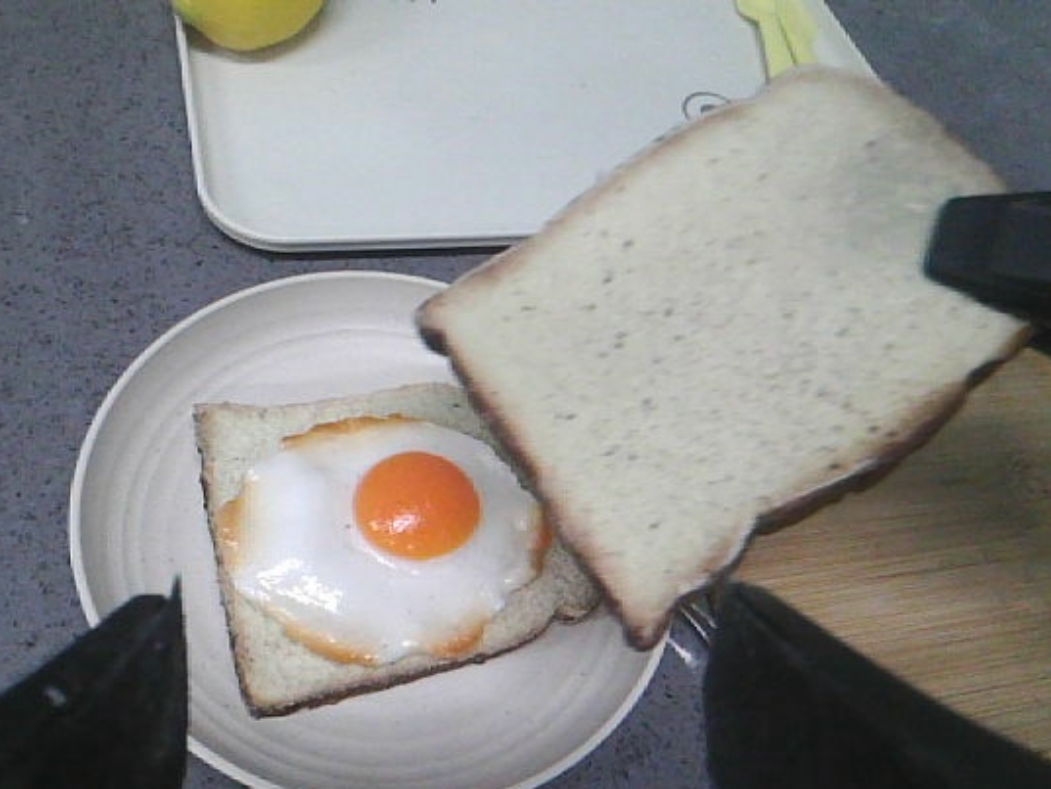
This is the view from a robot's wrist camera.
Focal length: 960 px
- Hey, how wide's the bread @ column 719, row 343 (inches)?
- Roughly 5.4 in
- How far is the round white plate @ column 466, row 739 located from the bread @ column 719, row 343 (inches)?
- Roughly 5.7 in
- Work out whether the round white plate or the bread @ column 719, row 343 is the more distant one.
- The round white plate
